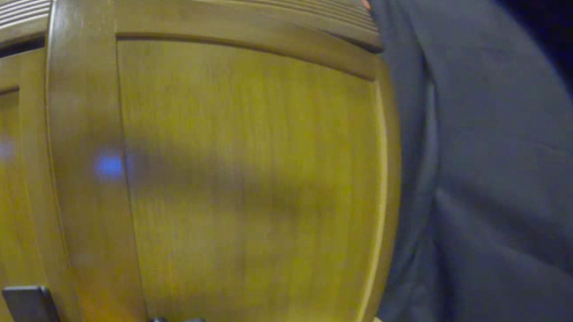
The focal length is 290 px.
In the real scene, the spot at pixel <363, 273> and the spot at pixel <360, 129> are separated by 14.7cm, point to point.
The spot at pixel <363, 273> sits 24.8cm from the camera.
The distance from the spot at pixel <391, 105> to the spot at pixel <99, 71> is 23.4cm.
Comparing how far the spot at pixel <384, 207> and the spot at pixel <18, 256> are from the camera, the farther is the spot at pixel <384, 207>.
